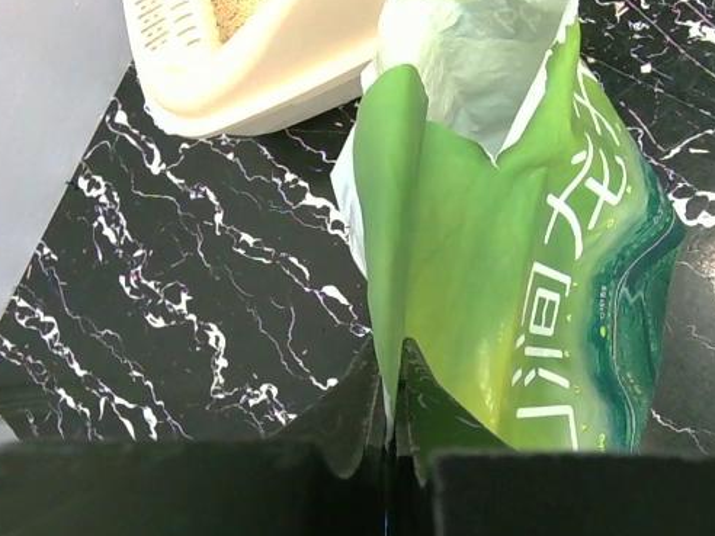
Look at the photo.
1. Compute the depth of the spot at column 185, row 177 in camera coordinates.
roughly 544 millimeters
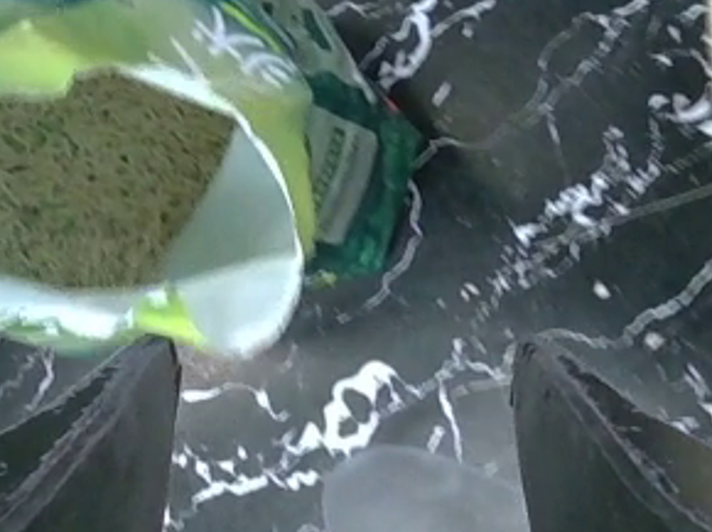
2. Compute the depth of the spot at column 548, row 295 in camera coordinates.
roughly 378 millimeters
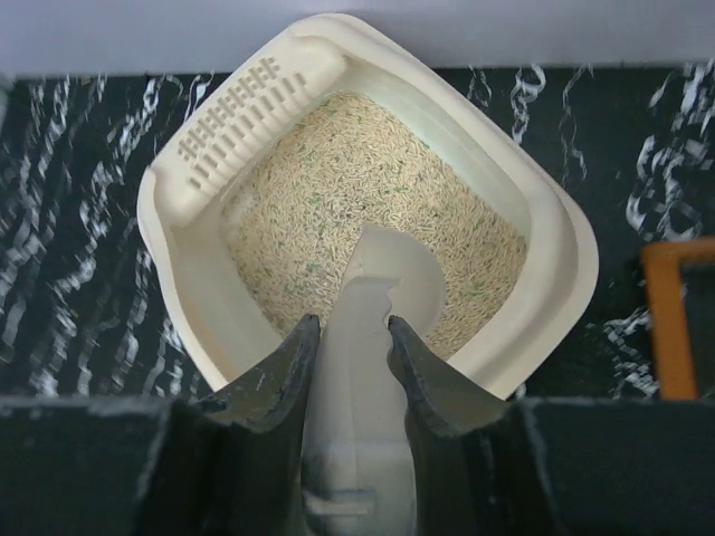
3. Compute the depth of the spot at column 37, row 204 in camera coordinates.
roughly 580 millimeters
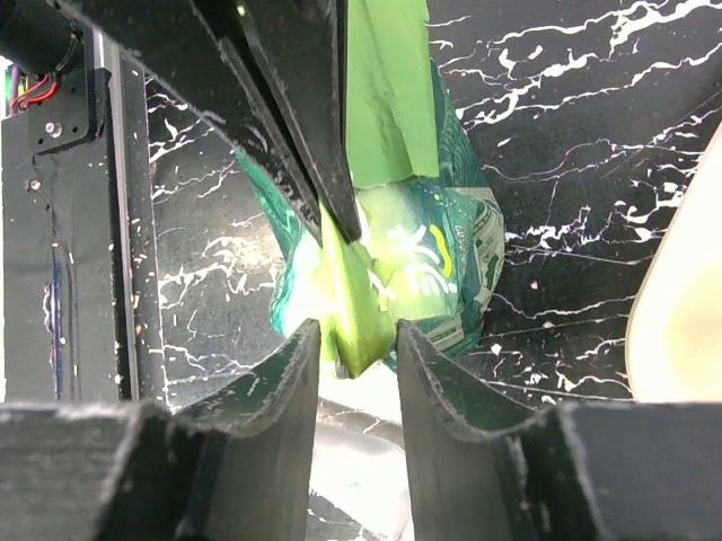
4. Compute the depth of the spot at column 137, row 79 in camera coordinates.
roughly 405 millimeters
